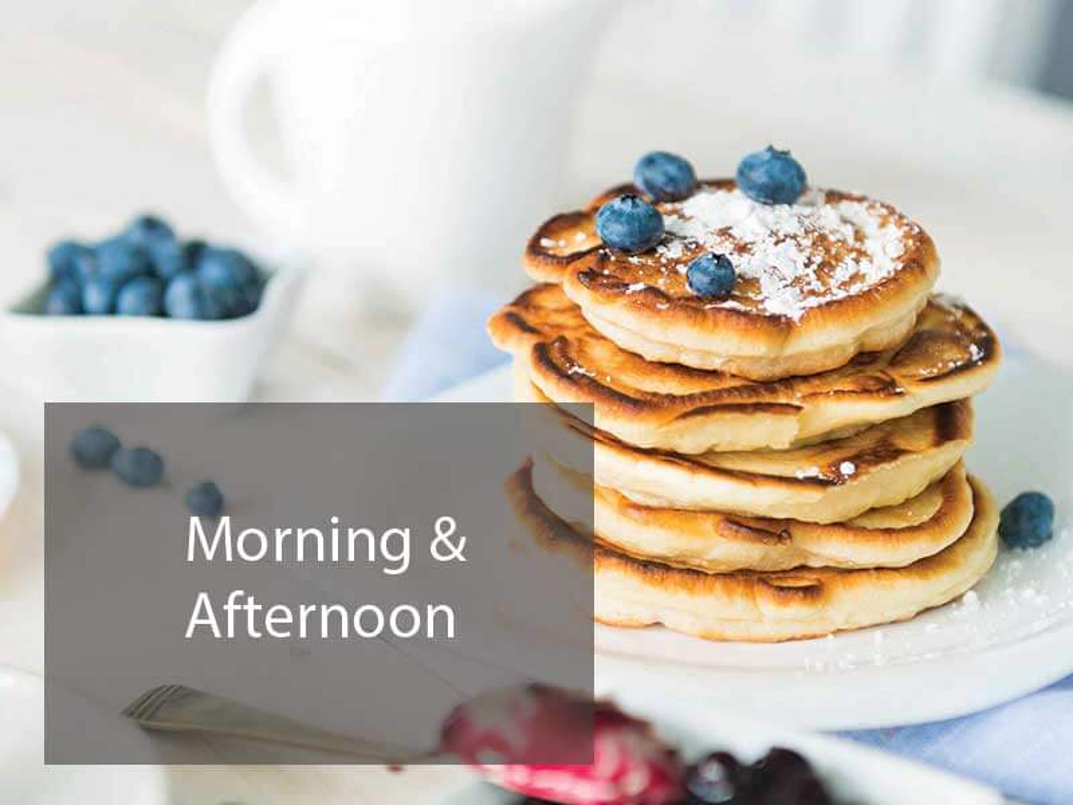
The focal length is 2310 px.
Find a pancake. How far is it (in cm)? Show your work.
Pixel: (730, 397)
Opposite edges: (496, 345), (983, 385)
Size in pixels = √((983 - 496)² + (385 - 345)²) = 489 px
True size ≈ 9.7 cm
Distance from the camera = focal length · true size / size in pixels = 2310 · 9.7 / 489 = 45.8 cm
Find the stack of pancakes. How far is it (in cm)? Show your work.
Pixel: (754, 417)
Opposite edges: (521, 297), (995, 538)
Size in pixels = √((995 - 521)² + (538 - 297)²) = 532 px
True size ≈ 10.7 cm
Distance from the camera = focal length · true size / size in pixels = 2310 · 10.7 / 532 = 46.5 cm
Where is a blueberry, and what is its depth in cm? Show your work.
Pixel: (771, 177)
Opposite edges: (738, 171), (806, 183)
Size in pixels = √((806 - 738)² + (183 - 171)²) = 69 px
True size ≈ 1.5 cm
Distance from the camera = focal length · true size / size in pixels = 2310 · 1.5 / 69 = 50.2 cm
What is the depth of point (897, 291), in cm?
46.4
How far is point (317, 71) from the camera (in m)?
0.618
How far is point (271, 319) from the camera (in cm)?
57.9
